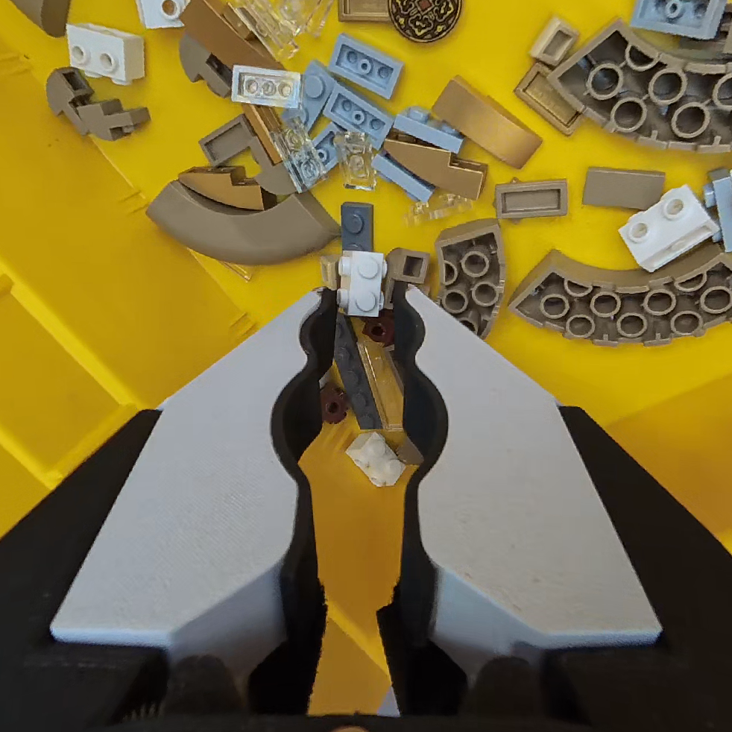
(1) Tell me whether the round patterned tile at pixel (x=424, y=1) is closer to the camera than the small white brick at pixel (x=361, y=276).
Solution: yep
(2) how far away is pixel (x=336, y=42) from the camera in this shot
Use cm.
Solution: 13.1 cm
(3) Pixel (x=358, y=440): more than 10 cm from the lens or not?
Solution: yep
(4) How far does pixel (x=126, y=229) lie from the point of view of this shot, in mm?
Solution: 165 mm
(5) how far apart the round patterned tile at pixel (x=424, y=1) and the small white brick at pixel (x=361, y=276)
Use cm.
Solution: 6.0 cm
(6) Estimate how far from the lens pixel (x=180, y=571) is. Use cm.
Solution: 7.2 cm
